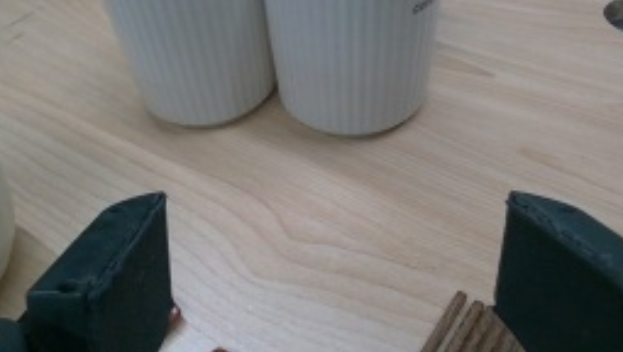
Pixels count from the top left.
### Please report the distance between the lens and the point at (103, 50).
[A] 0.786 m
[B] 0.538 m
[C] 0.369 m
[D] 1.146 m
[C] 0.369 m

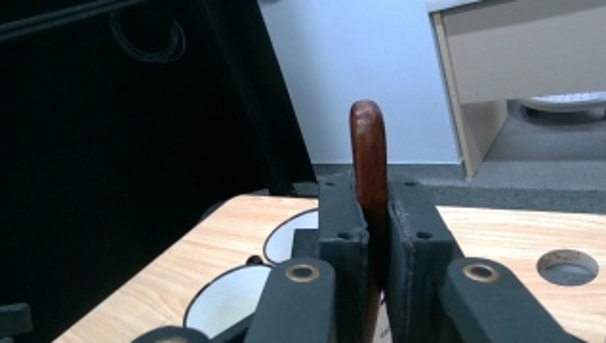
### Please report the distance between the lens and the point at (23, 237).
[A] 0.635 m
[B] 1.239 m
[B] 1.239 m

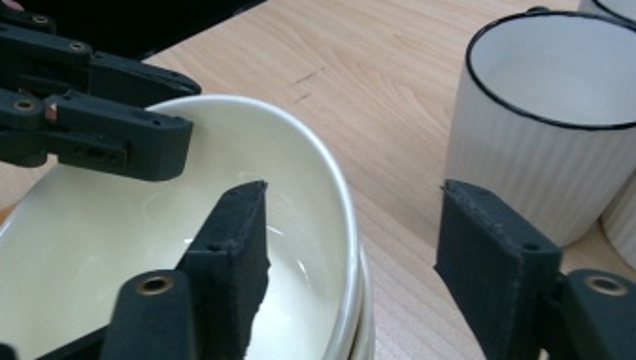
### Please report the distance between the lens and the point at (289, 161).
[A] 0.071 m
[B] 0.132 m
[B] 0.132 m

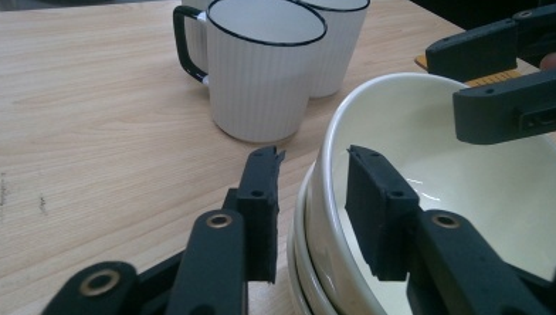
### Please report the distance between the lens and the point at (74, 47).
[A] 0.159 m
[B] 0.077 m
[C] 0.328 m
[C] 0.328 m

